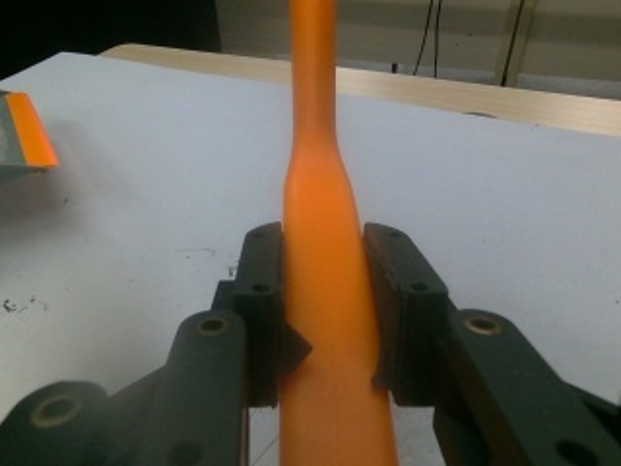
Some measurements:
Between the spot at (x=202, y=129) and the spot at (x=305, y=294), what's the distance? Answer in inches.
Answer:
Straight line: 11.9 inches.
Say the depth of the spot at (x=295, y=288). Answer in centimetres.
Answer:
About 9.7 centimetres.
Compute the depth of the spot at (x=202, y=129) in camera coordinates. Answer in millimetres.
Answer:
Roughly 364 millimetres.
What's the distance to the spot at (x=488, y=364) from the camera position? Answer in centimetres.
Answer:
About 6.2 centimetres from the camera.
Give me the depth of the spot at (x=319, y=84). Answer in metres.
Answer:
It's roughly 0.160 metres from the lens.
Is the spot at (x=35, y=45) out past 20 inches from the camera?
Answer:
Yes
